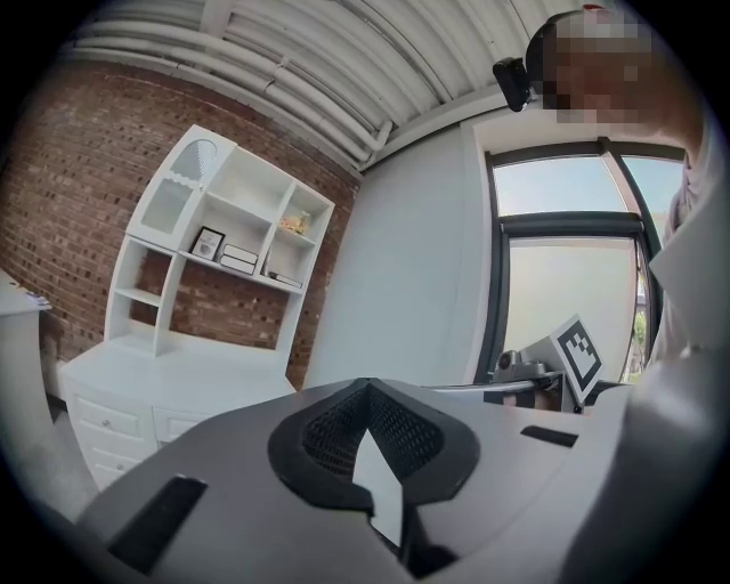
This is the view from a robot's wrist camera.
Input: I need to know if the point at (275, 343) is closer than 30 in to the camera.
Output: No.
Input: Is the camera closer to the point at (249, 213) than to the point at (378, 386)?
Output: No.
Input: Report the depth value at the point at (453, 306). Measure in inches. A rough figure will do.
Output: 28 in.
Input: What is the depth value of the point at (479, 225)? Measure in inches. A rough figure will do.
Output: 27 in.
Input: i need the depth for the point at (329, 203)
Measure in inches. A rough figure will do.
Output: 43 in.
Input: What's the distance to the point at (518, 348) from the camera position? Measure in inches. A rough figure will do.
Output: 28 in.
